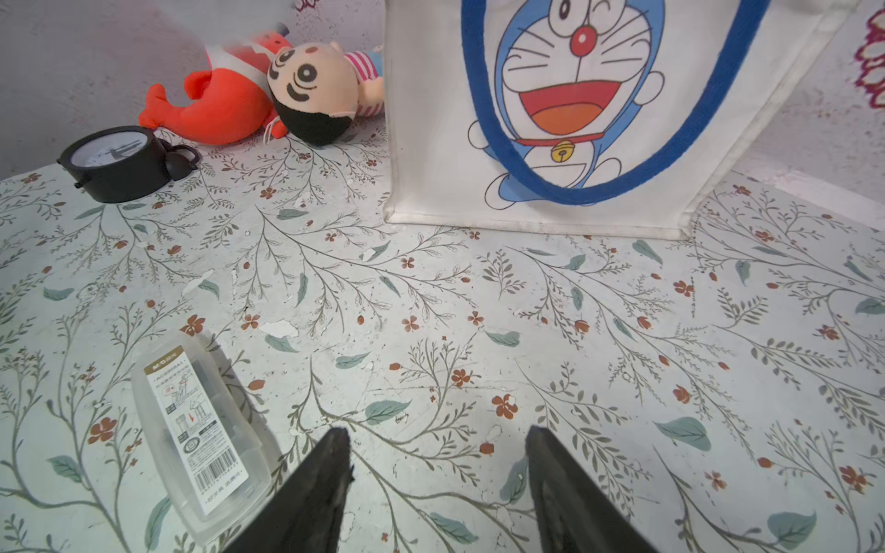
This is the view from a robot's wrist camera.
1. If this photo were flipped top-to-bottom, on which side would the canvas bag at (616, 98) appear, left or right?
Right.
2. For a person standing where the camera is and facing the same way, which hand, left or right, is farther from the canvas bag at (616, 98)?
Left.
